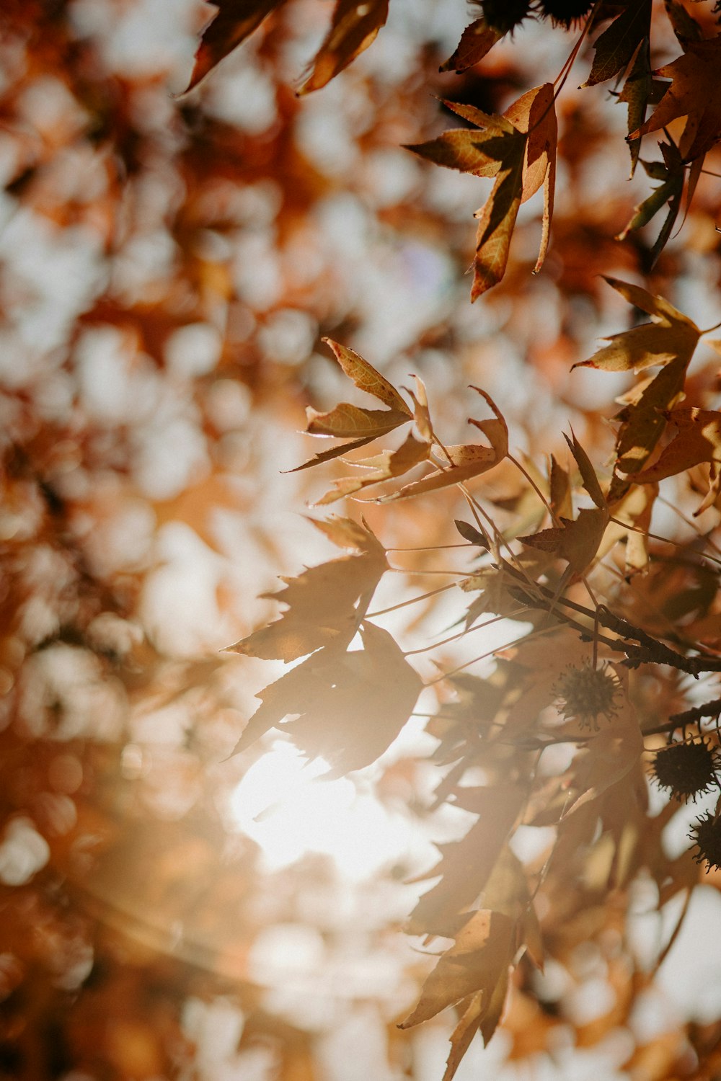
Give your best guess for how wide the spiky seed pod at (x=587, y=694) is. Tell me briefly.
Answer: The real width of the spiky seed pod at (x=587, y=694) is roughly 3.1 cm.
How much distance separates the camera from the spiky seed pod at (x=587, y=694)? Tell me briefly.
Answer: The camera is separated from the spiky seed pod at (x=587, y=694) by 39.6 cm.
